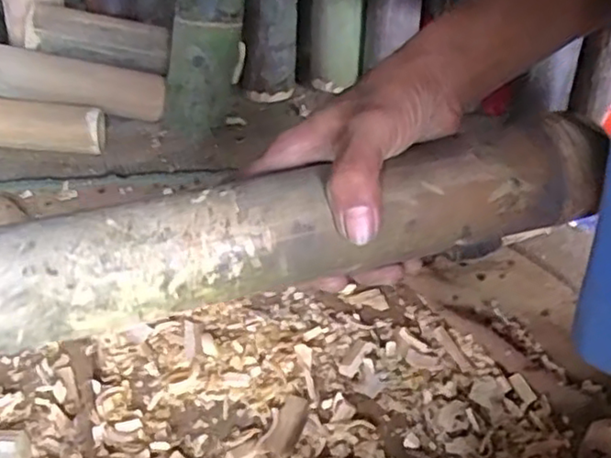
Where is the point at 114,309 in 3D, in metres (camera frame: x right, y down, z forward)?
(-0.094, 0.039, 0.319)

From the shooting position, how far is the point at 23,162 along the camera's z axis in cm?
71.8

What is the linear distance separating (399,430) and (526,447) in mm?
98

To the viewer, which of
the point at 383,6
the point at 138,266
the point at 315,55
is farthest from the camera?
the point at 315,55

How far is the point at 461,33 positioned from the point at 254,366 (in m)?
0.327

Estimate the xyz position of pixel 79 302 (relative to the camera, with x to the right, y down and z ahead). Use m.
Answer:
(-0.109, 0.035, 0.310)

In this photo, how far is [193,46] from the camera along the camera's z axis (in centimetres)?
69.2

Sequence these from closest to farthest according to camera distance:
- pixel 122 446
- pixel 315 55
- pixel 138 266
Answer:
pixel 138 266
pixel 122 446
pixel 315 55

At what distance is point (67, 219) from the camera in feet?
1.051

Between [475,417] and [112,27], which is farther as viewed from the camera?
[112,27]

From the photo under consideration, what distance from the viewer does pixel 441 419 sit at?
21.81 inches

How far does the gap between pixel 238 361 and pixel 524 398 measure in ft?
0.785

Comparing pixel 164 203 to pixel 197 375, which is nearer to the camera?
pixel 164 203

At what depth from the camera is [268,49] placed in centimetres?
79.5

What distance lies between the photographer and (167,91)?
760 mm

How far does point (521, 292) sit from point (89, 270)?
1.565 ft

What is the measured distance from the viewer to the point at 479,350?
61.0cm

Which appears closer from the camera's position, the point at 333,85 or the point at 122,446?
the point at 122,446

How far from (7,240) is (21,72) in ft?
1.493

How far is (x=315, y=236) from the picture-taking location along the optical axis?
1.109ft

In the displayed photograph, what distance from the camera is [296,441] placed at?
1.742ft

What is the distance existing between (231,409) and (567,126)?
13.11 inches

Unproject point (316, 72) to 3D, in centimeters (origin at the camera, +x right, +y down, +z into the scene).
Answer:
(1.4, -21.4, 89.3)
